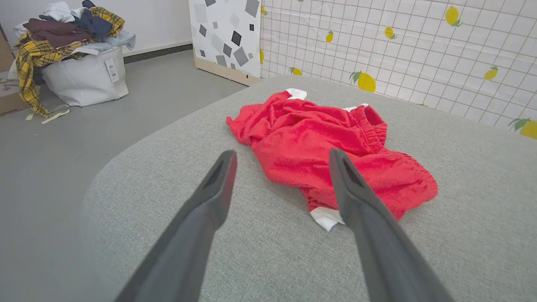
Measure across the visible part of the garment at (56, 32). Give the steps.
Real size ≈ 9.9 cm
Edge pixels: (55, 47), (58, 21)
Size in the image = √((58 - 55)² + (47 - 21)²) = 26 px
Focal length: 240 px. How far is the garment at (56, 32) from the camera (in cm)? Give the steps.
Depth = focal length · real size / size in the image = 240 · 9.9 / 26 = 91.4 cm
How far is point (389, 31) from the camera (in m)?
0.813
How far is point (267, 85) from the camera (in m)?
0.522
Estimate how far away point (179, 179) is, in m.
0.277
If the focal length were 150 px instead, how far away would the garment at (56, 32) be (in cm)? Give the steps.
Depth = focal length · real size / size in the image = 150 · 9.9 / 26 = 57.1 cm
